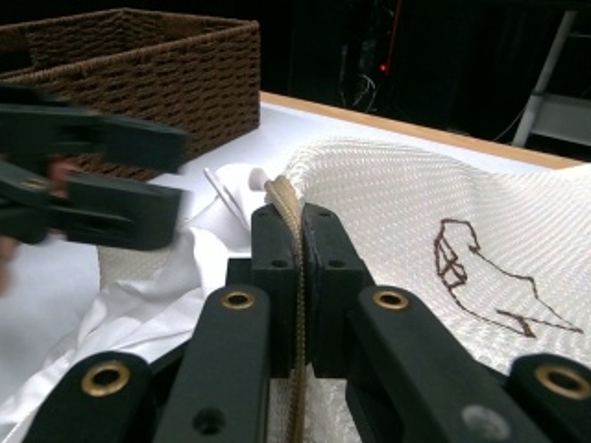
**Question:** is the spot at <361, 41> further away than 200 centimeters from cam
A. No B. Yes
**Answer:** A. No

**Question:** Work out which of the spot at <28, 392> and the spot at <333, 98> is closer to the camera.
A. the spot at <28, 392> B. the spot at <333, 98>
**Answer:** A. the spot at <28, 392>

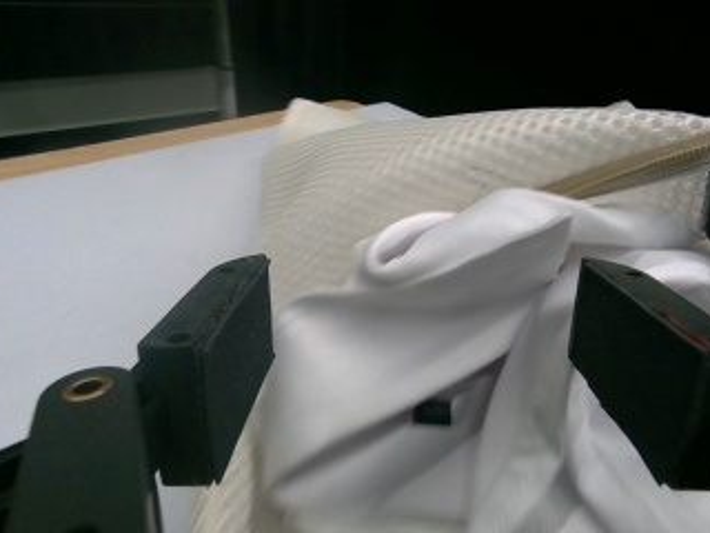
**Question:** is the spot at <242, 61> further away than 410 centimeters from cam
A. Yes B. No
**Answer:** B. No

**Question:** Work out which of the spot at <140, 123> and the spot at <85, 252> is closer to the camera.
A. the spot at <140, 123> B. the spot at <85, 252>
**Answer:** B. the spot at <85, 252>

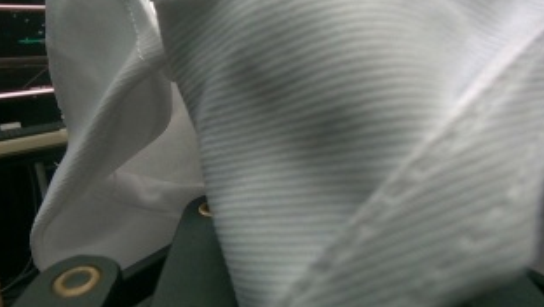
**Question:** is the spot at <13, 257> further away than 300 centimeters from cam
A. No B. Yes
**Answer:** A. No

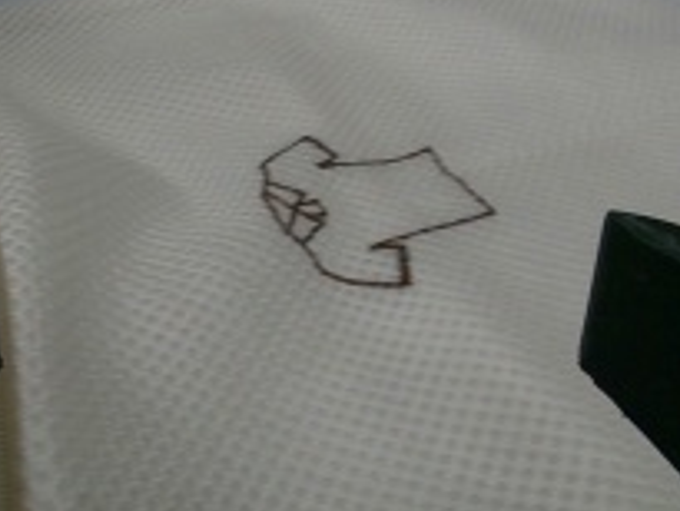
**Question:** is the bag at <386, 369> further away than 40 centimeters from cam
A. No B. Yes
**Answer:** A. No

